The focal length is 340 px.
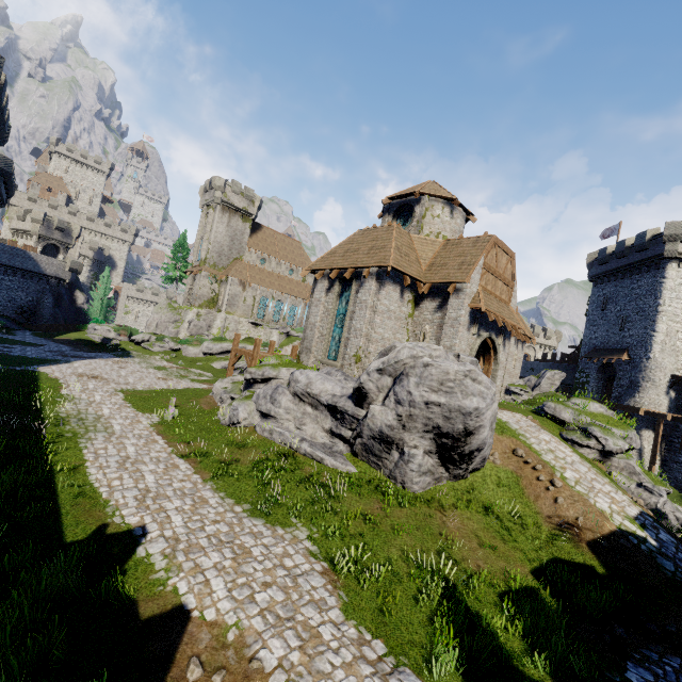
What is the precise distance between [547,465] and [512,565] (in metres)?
4.72

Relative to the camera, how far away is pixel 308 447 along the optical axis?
14633mm

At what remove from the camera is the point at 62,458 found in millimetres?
11664

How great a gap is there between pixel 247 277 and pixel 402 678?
53001 millimetres

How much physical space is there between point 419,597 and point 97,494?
936 cm

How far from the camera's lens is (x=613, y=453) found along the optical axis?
613 inches

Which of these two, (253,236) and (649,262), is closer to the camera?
(649,262)

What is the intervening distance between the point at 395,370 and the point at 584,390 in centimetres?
3583

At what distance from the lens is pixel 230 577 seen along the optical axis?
301 inches

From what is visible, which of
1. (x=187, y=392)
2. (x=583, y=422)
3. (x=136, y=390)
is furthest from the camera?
(x=187, y=392)

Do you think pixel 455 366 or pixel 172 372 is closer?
pixel 455 366

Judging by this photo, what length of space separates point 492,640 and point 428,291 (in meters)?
14.9

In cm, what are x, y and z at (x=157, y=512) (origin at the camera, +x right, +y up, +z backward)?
(-514, -478, -953)

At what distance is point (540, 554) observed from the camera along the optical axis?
420 inches

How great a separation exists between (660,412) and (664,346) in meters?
6.51

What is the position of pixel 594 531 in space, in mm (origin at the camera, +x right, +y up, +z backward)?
(8048, -6049, -10844)

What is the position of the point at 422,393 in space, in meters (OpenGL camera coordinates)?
(2.85, -1.84, -11.92)

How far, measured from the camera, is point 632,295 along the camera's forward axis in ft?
112

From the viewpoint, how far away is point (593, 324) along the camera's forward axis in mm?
38969

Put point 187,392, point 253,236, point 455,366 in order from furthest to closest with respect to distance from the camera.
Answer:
point 253,236 → point 187,392 → point 455,366

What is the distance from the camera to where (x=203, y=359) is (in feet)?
136

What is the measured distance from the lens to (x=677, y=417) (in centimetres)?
2908

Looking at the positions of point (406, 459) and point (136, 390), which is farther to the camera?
point (136, 390)
